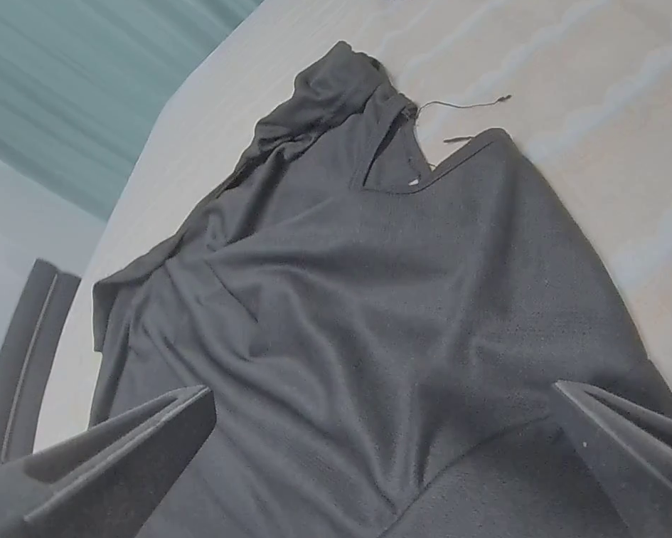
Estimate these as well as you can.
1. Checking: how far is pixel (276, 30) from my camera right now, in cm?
67.5 cm, roughly.
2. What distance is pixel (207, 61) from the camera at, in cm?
120.4 cm or so.
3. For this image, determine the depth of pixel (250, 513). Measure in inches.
I'd estimate 7.8 in.
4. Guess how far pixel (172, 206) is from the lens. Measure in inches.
Pixel (172, 206) sits about 22.1 in away.
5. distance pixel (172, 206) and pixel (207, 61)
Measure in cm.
They're about 94.9 cm apart.
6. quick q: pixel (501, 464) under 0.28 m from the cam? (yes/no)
yes
